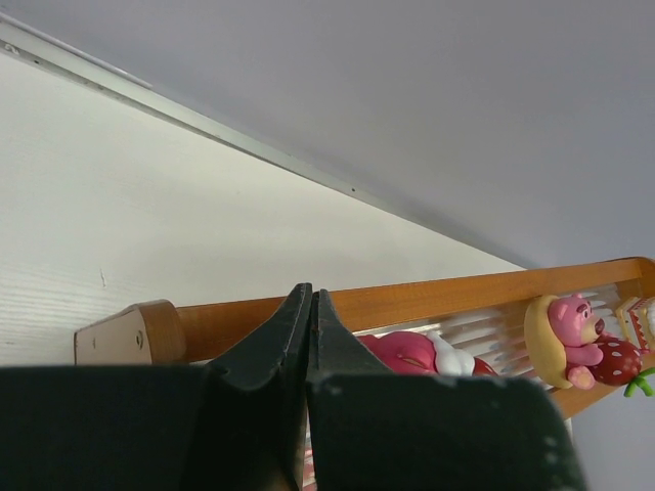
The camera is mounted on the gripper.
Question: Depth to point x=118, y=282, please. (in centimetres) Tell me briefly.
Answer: The z-distance from the camera to point x=118, y=282 is 39.3 centimetres.

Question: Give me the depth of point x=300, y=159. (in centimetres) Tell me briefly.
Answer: The estimated depth of point x=300, y=159 from the camera is 57.0 centimetres.

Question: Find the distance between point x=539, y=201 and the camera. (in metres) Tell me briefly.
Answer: Measured from the camera, point x=539, y=201 is 0.600 metres away.

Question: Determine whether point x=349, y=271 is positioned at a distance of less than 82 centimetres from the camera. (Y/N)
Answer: Y

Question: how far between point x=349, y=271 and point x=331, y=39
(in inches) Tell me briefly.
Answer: Measured in 3D, the distance from point x=349, y=271 to point x=331, y=39 is 11.9 inches.

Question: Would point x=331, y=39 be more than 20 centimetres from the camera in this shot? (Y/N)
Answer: Y

